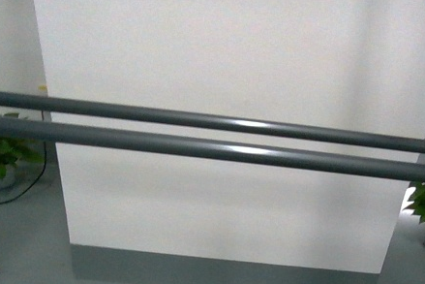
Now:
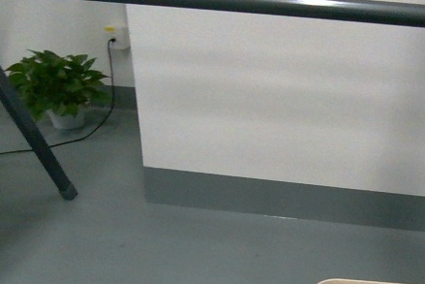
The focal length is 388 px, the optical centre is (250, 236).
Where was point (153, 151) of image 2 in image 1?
[80, 229]
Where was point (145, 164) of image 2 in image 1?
[72, 241]
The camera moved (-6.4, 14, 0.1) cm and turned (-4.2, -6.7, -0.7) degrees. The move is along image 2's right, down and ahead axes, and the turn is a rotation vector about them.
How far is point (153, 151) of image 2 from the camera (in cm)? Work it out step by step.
In image 1: (80, 229)
Lens distortion: small
With the camera's turn undone = (80, 229) rotated by (4.2, 6.7, 0.7) degrees = (131, 200)
Shift in y = 200 − 151 = 49 px
Pixels from centre = 200 − 236 = -36 px
Depth = (focal length × move down − pixels from centre × move ahead) ÷ shift = (388 × 14 − (-36) × 0.1) ÷ 49 = (5432 − (-3.6)) ÷ 49 = 5435.6 ÷ 49 = 110.9 cm
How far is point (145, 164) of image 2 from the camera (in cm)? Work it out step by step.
In image 1: (72, 241)
Lens distortion: small
With the camera's turn undone = (72, 241) rotated by (4.2, 6.7, 0.7) degrees = (124, 211)
Shift in y = 211 − 164 = 47 px
Pixels from centre = 211 − 236 = -25 px
Depth = (focal length × move down − pixels from centre × move ahead) ÷ shift = (388 × 14 − (-25) × 0.1) ÷ 47 = (5432 − (-2.5)) ÷ 47 = 5434.5 ÷ 47 = 115.6 cm
